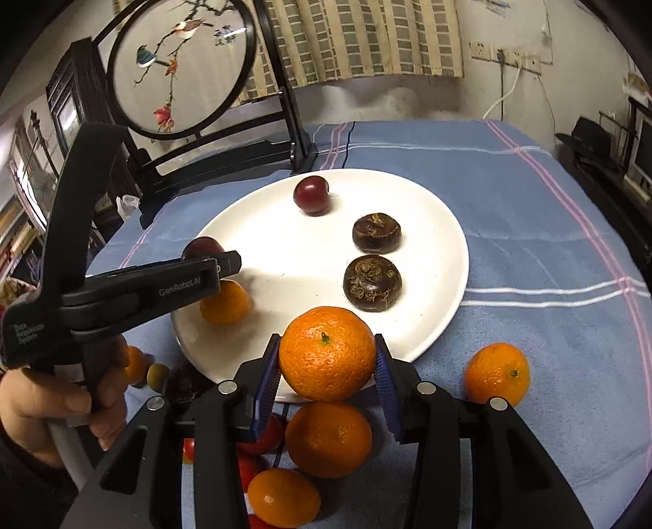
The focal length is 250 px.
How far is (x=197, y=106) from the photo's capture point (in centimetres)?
29.7

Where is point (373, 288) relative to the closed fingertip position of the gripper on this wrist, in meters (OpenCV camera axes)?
(0.030, -0.029, 0.039)

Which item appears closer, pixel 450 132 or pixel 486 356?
pixel 486 356

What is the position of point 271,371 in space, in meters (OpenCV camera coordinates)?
(-0.022, 0.037, 0.091)

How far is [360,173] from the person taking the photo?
26.8cm

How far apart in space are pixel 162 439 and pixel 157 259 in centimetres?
32.9

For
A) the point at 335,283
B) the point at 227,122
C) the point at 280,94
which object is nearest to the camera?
the point at 335,283

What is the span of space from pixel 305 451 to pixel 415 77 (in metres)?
1.096

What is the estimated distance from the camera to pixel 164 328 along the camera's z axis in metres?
0.211

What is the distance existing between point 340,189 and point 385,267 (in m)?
0.141

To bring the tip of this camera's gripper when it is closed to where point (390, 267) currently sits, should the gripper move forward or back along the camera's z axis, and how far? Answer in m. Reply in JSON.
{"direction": "forward", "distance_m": 0.047}

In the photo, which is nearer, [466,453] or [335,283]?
[466,453]

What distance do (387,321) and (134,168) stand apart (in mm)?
539

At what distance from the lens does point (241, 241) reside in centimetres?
26.4

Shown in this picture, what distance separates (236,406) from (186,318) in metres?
0.142

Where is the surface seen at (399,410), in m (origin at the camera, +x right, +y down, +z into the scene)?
(0.022, 0.042, 0.068)

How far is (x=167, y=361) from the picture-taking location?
0.186m

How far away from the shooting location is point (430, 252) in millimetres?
196

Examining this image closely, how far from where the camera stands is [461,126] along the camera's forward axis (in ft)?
1.355

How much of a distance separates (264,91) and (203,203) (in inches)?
25.12

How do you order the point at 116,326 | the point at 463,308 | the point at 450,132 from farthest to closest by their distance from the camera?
1. the point at 450,132
2. the point at 463,308
3. the point at 116,326

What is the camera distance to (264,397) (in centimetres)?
7.7

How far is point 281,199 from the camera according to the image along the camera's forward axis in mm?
286

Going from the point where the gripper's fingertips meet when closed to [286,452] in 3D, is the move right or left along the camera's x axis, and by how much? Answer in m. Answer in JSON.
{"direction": "left", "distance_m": 0.027}

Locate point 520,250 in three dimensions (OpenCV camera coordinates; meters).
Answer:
(0.185, -0.025, 0.187)

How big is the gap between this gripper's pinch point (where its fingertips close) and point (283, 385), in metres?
0.039

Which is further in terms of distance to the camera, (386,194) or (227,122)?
(227,122)
